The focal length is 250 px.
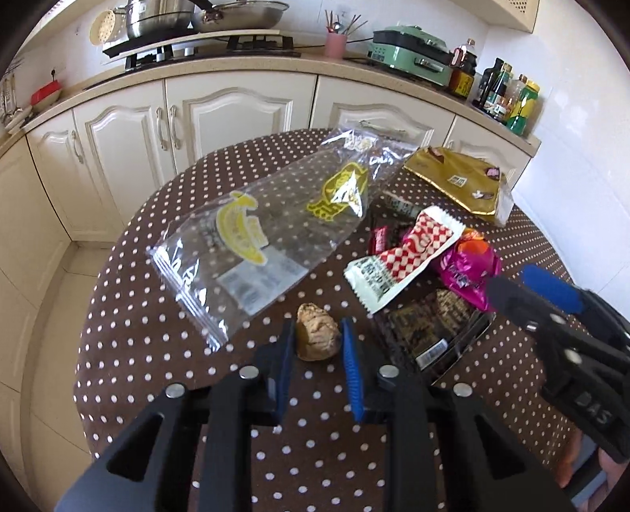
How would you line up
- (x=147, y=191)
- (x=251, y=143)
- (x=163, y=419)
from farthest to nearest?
(x=147, y=191) > (x=251, y=143) > (x=163, y=419)

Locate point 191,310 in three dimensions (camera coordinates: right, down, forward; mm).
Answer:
(-66, 29, 117)

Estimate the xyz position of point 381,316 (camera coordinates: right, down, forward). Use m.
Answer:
(0.039, 0.036, 0.138)

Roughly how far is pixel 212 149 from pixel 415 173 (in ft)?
1.894

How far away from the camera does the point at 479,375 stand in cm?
11.8

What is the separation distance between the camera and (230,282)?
0.129m

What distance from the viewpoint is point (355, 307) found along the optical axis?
141 mm

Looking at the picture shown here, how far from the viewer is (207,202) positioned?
177mm

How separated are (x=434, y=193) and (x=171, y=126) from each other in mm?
673

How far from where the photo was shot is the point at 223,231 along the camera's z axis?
14.4 cm

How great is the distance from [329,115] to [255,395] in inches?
25.20

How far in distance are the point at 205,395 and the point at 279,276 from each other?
3.29 inches

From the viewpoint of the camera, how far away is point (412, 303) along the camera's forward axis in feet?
0.471

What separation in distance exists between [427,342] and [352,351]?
64 millimetres

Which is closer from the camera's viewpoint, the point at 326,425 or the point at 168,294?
the point at 326,425

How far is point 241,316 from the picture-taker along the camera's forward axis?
0.121 metres

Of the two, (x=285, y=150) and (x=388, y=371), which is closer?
(x=388, y=371)

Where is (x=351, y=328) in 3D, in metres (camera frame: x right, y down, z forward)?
(0.016, 0.033, 0.106)

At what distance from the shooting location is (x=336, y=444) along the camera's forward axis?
88 mm

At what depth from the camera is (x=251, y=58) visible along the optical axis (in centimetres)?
41.8

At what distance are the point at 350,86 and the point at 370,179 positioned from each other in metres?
0.479

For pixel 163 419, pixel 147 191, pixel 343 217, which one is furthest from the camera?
pixel 147 191

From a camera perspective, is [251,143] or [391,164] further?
[251,143]
